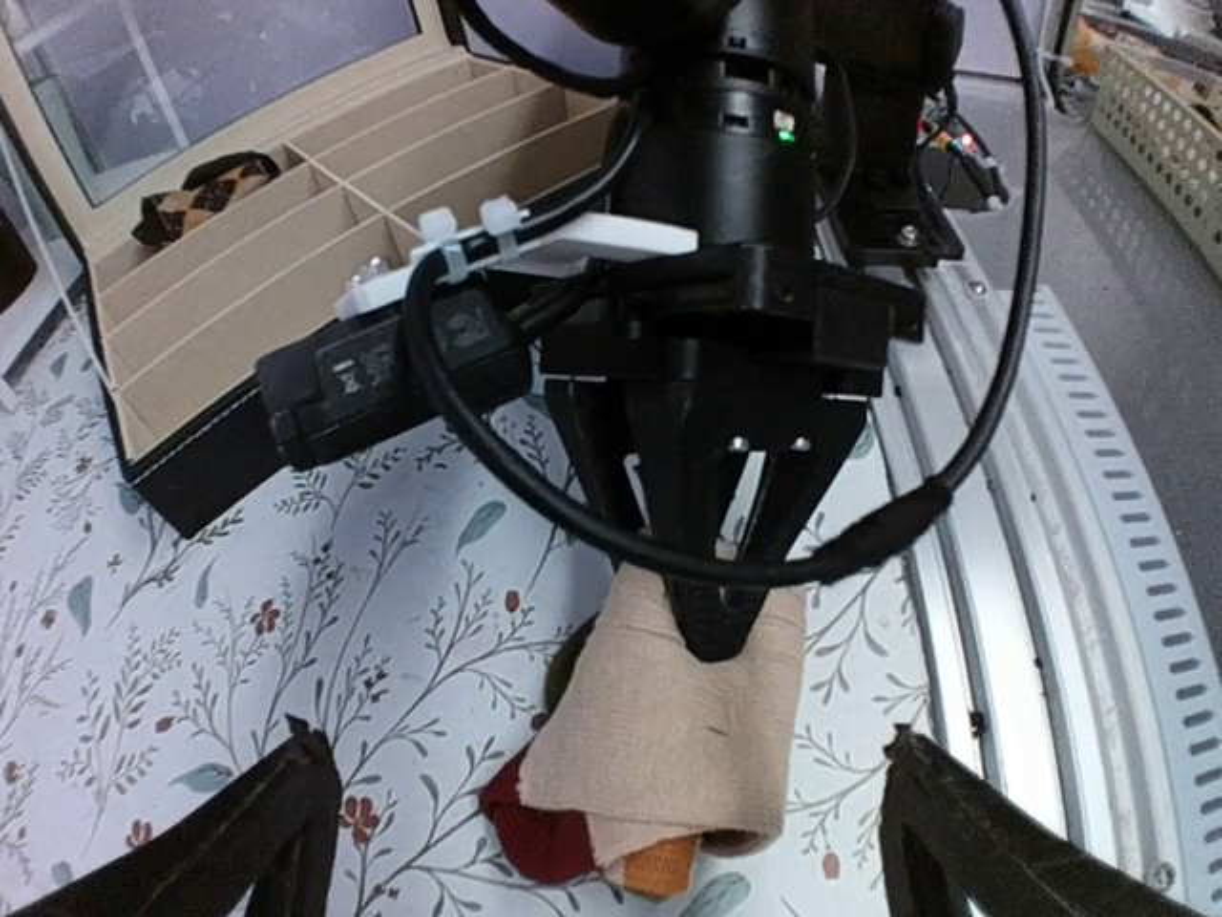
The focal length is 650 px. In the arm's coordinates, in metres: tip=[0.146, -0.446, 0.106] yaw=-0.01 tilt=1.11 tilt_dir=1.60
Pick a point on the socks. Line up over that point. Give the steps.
Socks: pixel (673, 734)
Where the gripper would land: (625, 810)
Error right in the image ≈ 0.011 m
Error up in the image ≈ 0.018 m
Image right, in the arm's axes = (cos(yaw), sin(yaw)) = (cos(-0.01), sin(-0.01)) = (1.000, -0.010)
Image up, in the arm's axes = (-sin(yaw), cos(yaw)) = (0.010, 1.000)
Move = error right × image right + error up × image up = 0.011 × (1.000, -0.010) + 0.018 × (0.010, 1.000) = (0.011, 0.018) m
Goal = tip + move = (0.146, -0.446) + (0.011, 0.018) = (0.157, -0.428) m
Length of the move = √(0.011² + 0.018²) = 0.021 m
Lined up before the move (within 0.02 m)? 0.021 ≥ 0.02, so no
